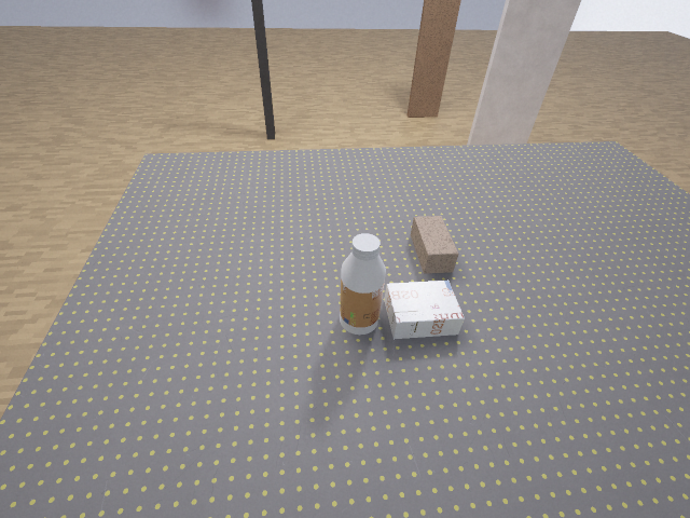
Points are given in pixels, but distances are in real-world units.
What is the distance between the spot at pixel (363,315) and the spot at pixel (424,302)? 8.2 centimetres.
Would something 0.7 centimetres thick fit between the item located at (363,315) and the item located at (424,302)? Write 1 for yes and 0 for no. 1
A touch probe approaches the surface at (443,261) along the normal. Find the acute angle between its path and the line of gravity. 90 deg.
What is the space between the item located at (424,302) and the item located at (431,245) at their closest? 4.6 centimetres.
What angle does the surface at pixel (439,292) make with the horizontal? 0 deg.
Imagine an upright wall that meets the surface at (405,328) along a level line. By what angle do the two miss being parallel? 0 deg.
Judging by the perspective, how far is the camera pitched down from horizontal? 43 deg.
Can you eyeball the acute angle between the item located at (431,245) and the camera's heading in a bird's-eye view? 7 deg.
